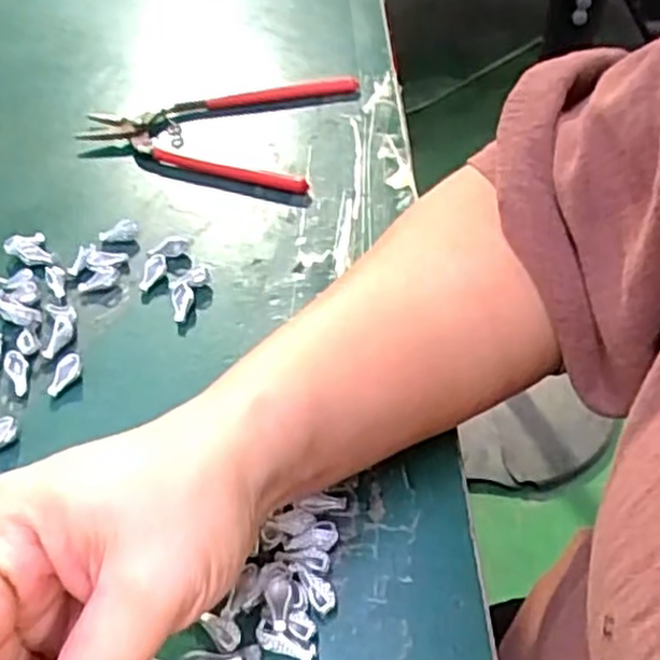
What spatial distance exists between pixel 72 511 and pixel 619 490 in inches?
6.31

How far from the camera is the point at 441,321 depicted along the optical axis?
282 millimetres

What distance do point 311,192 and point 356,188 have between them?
2.6 cm

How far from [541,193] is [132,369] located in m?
0.194

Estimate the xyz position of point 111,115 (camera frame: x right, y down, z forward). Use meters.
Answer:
(-0.139, -0.136, 0.484)

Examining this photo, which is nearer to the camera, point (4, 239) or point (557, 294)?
point (557, 294)

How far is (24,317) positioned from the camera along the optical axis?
0.365m

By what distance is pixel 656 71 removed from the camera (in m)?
0.263

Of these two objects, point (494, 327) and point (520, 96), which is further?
point (520, 96)

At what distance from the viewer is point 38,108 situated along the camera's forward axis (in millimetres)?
502

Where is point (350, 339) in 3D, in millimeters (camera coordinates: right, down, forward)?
(7, 4, 268)

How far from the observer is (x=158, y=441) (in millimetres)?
221

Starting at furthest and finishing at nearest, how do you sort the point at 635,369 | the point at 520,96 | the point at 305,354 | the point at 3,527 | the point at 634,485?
1. the point at 520,96
2. the point at 635,369
3. the point at 305,354
4. the point at 634,485
5. the point at 3,527

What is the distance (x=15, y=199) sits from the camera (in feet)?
1.436

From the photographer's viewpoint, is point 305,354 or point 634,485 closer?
point 634,485

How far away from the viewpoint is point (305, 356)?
0.837 feet

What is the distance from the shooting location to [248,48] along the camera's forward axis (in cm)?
55.2

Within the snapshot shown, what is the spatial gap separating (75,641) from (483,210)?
0.219m

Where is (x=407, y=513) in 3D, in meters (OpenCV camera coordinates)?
(0.030, 0.071, 0.296)

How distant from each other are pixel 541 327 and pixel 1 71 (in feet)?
1.438

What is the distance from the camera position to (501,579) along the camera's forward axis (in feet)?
3.428

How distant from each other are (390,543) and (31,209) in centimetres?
28.5

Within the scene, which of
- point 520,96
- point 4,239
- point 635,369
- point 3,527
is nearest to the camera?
point 3,527
